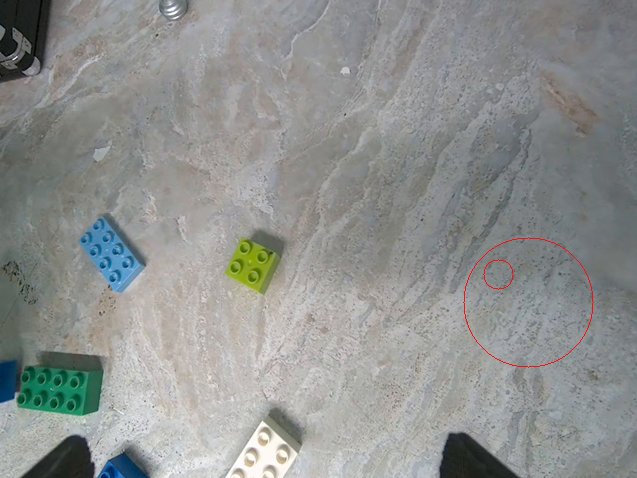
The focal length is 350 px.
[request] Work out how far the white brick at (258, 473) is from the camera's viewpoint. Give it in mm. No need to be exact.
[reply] about 248 mm
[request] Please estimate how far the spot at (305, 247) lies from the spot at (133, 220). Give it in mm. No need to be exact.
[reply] about 164 mm
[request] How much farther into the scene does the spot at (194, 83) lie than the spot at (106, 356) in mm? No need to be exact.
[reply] about 62 mm
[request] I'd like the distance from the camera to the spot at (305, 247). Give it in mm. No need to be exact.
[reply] about 292 mm
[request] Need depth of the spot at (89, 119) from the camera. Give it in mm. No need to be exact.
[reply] about 340 mm
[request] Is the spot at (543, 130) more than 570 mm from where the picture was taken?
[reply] no
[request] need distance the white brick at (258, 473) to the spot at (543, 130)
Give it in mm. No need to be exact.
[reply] about 323 mm
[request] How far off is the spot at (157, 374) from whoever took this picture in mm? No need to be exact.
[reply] about 272 mm
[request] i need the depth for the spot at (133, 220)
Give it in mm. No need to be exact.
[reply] about 308 mm
